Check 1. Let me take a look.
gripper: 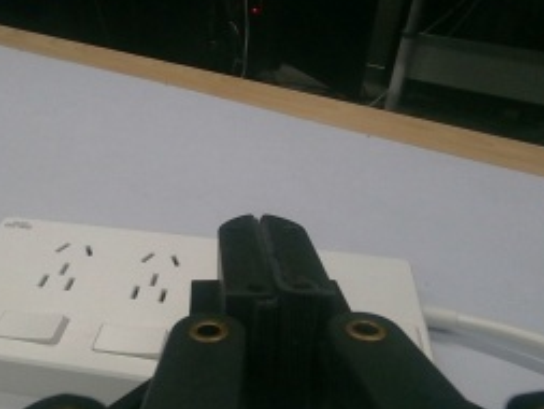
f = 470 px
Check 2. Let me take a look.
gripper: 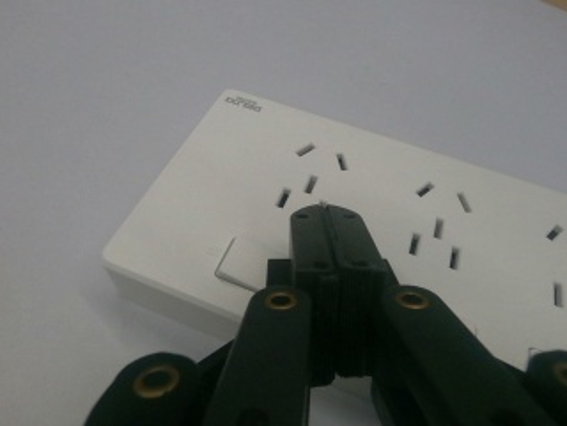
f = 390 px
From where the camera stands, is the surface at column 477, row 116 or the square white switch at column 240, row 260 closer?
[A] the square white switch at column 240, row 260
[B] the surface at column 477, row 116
[A]
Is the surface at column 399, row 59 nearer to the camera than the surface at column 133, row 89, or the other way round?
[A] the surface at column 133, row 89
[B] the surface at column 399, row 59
[A]
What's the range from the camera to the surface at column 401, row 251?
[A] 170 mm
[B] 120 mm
[B]
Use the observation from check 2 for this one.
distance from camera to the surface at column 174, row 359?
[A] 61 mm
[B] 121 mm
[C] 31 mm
[A]
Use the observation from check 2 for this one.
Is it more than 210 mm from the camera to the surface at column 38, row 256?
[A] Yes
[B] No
[B]
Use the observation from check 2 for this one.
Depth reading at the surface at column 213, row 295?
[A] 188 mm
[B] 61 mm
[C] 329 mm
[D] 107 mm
[D]
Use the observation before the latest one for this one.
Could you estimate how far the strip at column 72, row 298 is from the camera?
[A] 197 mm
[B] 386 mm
[A]
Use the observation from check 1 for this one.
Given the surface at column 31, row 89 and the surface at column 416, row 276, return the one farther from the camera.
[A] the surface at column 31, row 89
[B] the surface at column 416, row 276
[A]
